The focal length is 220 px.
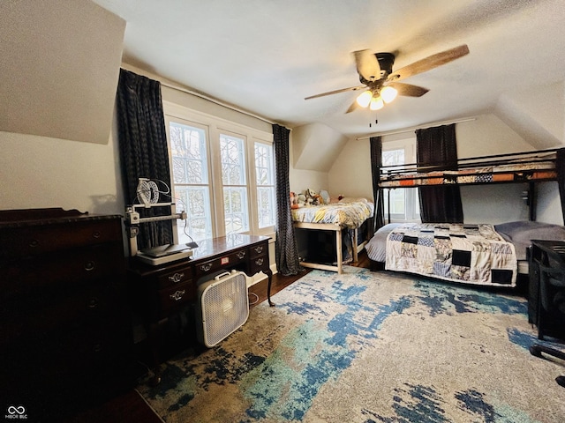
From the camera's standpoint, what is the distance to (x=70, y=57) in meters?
1.28

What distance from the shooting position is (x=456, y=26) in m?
1.54

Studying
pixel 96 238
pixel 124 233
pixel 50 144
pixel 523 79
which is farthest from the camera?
pixel 523 79

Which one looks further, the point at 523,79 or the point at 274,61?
the point at 523,79

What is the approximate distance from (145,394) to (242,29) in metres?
2.40

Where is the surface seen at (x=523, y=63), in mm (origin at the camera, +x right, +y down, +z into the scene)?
(2217, -1371, 2039)

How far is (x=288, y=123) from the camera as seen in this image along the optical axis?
3.61 meters

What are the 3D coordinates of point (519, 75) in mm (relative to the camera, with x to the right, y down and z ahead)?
(2438, -1403, 2275)

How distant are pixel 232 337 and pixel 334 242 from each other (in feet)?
7.90

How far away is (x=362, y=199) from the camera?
14.8 ft

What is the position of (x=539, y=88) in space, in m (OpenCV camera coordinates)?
(2.94, -1.41, 2.53)

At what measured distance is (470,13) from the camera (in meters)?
1.41

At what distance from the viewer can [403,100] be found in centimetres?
290

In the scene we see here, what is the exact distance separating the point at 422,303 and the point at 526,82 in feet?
8.80

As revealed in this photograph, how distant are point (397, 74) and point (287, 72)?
3.06ft

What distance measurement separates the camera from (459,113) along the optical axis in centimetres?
349

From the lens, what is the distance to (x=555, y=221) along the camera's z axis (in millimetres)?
2840

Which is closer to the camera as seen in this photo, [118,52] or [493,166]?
[118,52]

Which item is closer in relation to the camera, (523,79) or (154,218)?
(154,218)

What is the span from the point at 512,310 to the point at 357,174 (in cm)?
331

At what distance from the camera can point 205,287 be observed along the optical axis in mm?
1668

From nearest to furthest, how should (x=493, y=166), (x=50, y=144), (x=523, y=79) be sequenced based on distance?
(x=50, y=144)
(x=523, y=79)
(x=493, y=166)

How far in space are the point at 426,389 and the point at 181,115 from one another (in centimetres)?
285
